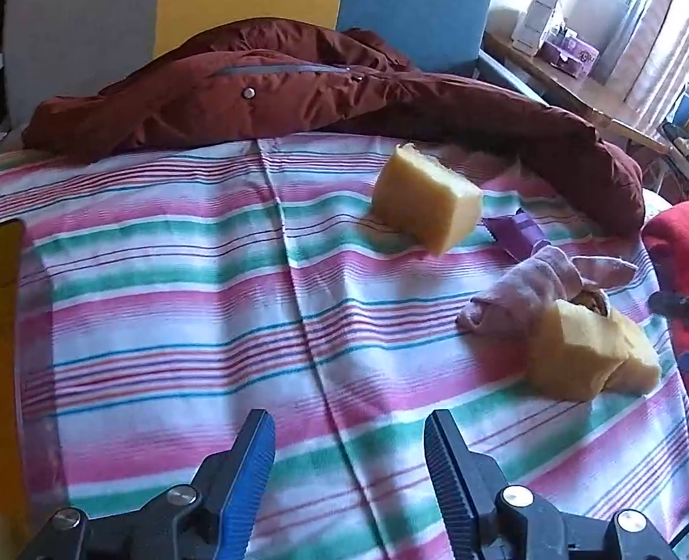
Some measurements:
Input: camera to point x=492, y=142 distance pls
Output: Roughly 43.9cm.
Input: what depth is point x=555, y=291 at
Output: 23.8cm from the camera.
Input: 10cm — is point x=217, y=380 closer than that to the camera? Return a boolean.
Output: false
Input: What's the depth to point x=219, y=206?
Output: The camera is 29.8cm from point x=219, y=206.
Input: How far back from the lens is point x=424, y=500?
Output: Roughly 17.4cm.
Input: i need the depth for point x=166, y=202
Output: 28.2cm, roughly.
